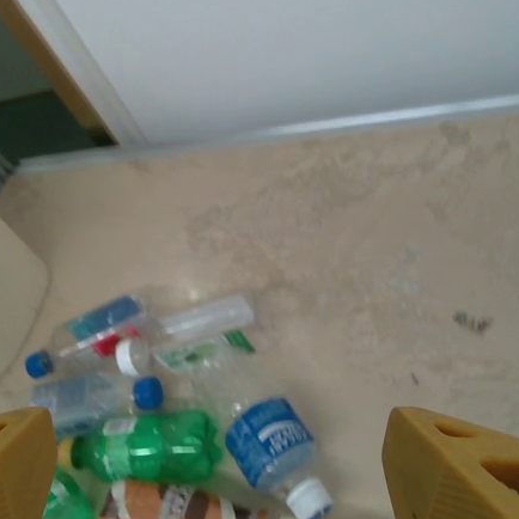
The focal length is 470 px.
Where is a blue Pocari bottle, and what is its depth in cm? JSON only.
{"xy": [270, 444], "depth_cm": 36.6}
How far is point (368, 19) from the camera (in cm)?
58.6
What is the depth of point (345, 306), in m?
0.477
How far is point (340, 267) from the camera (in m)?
0.507
